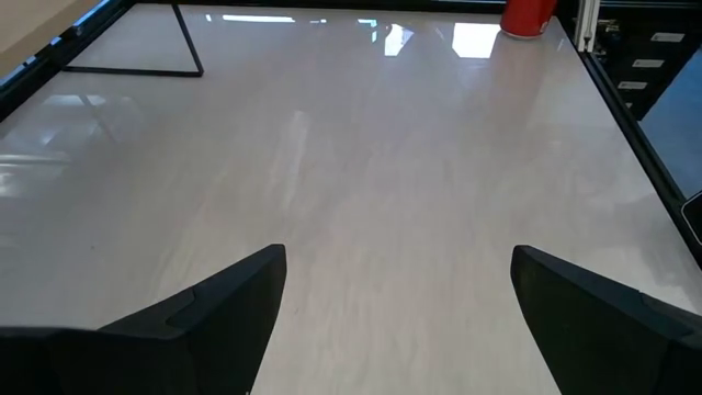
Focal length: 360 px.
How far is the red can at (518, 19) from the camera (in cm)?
49.8
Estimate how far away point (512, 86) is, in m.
0.45
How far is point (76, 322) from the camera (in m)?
0.27
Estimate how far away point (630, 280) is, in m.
0.28
